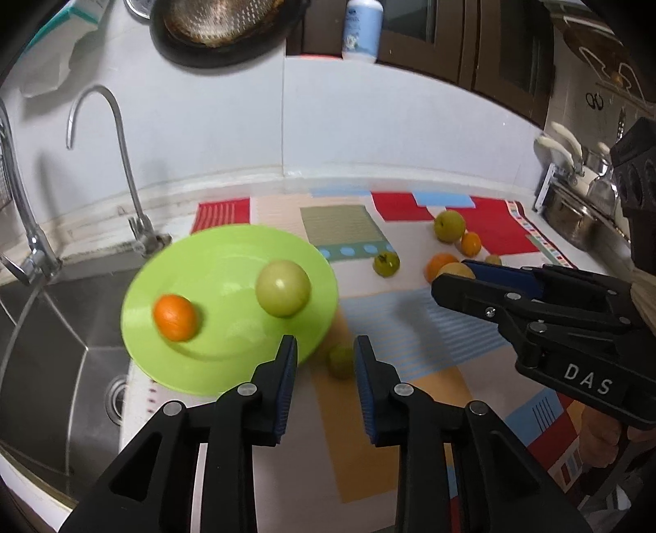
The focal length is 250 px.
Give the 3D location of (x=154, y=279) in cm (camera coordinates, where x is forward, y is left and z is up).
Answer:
(23.5, 19.1, -0.1)

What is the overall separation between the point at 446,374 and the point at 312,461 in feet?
0.44

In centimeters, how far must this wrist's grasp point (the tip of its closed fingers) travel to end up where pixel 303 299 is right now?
9.0

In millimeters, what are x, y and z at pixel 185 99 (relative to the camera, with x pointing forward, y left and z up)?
(267, 213, 272)

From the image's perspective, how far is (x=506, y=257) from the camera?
1.121ft

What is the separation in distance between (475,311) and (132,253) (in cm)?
44.3

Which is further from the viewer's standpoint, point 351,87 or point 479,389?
point 351,87

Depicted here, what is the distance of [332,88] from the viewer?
0.31m

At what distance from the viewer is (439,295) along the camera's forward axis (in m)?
0.13

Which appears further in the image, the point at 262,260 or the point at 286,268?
the point at 262,260

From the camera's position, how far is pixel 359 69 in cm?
29.4

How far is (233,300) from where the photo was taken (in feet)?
0.78

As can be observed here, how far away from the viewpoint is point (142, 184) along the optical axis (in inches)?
13.14

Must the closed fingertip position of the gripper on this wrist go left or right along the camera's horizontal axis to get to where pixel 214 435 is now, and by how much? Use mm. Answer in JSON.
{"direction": "left", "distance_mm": 29}

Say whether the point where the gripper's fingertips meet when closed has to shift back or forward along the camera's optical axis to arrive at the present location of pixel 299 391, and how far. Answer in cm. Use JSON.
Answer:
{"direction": "forward", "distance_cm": 5.0}

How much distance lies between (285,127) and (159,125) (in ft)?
0.69

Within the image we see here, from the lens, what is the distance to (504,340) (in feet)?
0.72

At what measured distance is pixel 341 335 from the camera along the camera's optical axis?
8.80 inches

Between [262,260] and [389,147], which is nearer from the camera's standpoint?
[262,260]

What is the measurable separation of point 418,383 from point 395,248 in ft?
0.63

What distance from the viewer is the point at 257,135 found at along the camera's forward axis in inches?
13.49

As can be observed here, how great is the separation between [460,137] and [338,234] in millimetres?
349

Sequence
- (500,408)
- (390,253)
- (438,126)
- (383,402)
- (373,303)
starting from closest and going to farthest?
1. (383,402)
2. (500,408)
3. (373,303)
4. (390,253)
5. (438,126)

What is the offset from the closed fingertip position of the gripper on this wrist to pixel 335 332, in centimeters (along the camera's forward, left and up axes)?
(9.5, -1.0, -1.4)

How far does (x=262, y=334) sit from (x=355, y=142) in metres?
0.35

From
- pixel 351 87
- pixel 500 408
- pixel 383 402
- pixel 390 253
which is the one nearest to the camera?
pixel 383 402

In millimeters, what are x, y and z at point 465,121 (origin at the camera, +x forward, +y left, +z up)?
(378, -285, 319)
